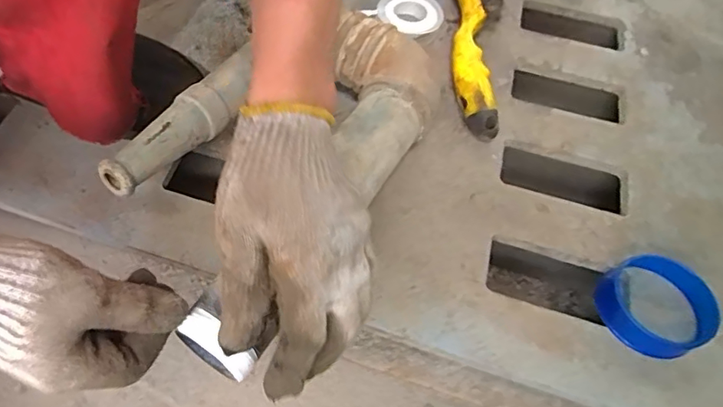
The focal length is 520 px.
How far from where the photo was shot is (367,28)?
1.574 ft

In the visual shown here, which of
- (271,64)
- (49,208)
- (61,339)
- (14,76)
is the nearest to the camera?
(61,339)

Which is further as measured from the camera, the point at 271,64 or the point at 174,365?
the point at 174,365

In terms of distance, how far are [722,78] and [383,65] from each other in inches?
14.95

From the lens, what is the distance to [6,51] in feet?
1.116

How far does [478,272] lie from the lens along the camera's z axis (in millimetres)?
444

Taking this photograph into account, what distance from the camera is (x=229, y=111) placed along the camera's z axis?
41.1 cm

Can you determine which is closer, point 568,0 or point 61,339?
point 61,339

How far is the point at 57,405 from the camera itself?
0.725 meters

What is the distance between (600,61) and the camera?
0.614 m

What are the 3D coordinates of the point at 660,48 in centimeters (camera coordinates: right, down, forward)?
(31.6, -16.9, 63.7)

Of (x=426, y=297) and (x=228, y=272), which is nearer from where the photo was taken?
(x=228, y=272)

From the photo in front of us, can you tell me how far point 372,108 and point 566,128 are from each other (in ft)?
0.706

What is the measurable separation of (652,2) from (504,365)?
49.6 centimetres

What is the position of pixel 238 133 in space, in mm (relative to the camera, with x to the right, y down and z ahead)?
(-76, -42, 307)

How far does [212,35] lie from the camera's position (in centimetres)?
54.7

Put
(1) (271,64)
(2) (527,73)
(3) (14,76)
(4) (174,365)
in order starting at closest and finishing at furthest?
(1) (271,64)
(3) (14,76)
(2) (527,73)
(4) (174,365)

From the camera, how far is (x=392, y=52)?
472 millimetres

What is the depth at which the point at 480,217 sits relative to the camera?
0.475m

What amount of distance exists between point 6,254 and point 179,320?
0.112 meters

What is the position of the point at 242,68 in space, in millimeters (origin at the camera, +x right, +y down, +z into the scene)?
(-102, -114, 428)

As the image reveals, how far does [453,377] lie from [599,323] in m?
0.136

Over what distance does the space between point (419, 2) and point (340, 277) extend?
393 mm
